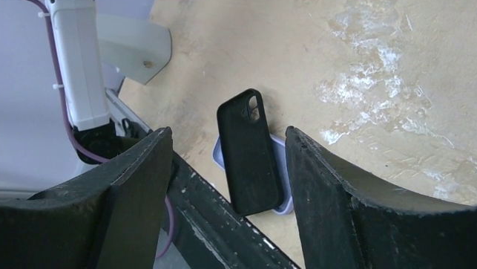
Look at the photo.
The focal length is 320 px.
the black phone at column 254, row 185 forward offset from fingertips along the gripper's axis	10.7cm
left/right shift for the black phone at column 254, row 185	Right: 3.3cm
